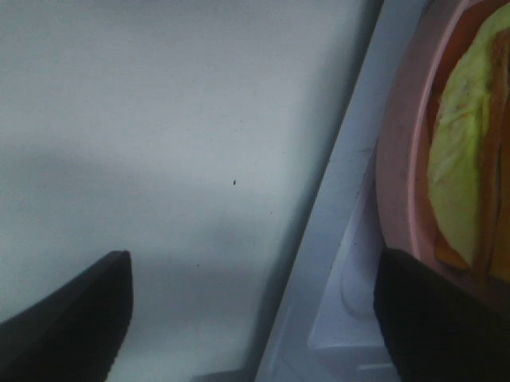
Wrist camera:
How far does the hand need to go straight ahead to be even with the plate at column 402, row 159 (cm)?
6.6

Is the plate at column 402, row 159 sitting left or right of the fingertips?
right

